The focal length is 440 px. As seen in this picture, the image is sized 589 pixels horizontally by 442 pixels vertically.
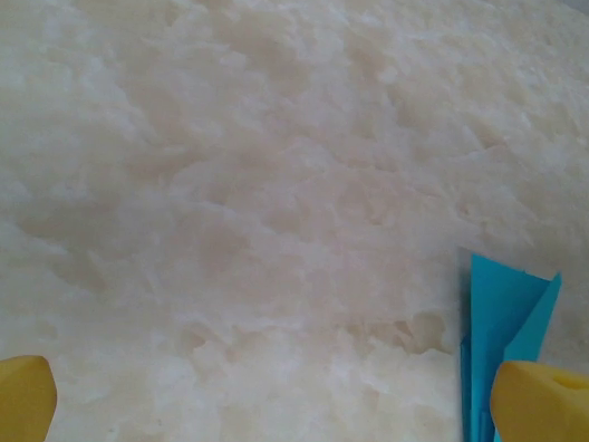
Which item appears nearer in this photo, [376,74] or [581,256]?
[376,74]

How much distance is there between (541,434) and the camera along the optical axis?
0.268 feet

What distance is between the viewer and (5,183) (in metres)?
0.205

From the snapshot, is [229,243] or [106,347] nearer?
[106,347]

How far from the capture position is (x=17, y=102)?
22.1 centimetres

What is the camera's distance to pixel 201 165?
0.842ft

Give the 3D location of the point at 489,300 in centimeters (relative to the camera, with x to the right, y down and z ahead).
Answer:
(13.1, 5.4, 30.2)

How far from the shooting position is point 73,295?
20.2 centimetres

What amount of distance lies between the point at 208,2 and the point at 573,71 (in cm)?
42.4

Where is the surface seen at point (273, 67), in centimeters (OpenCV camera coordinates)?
(-1.5, -10.8, 30.9)

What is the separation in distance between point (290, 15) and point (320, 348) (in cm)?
24.7

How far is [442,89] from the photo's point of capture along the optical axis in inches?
15.19

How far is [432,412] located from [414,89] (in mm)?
246

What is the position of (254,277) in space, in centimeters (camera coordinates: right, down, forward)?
(-2.3, 3.2, 24.7)

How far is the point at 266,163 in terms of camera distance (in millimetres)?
277

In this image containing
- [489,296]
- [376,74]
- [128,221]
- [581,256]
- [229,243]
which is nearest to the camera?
[128,221]

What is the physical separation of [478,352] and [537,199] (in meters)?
0.172

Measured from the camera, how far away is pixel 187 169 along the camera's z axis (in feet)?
0.827

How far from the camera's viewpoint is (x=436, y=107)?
1.223 feet

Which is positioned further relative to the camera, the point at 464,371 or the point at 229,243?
the point at 464,371

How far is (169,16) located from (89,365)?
22.1 cm

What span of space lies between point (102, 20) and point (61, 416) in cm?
22.3

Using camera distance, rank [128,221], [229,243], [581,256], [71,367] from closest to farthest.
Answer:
[71,367], [128,221], [229,243], [581,256]
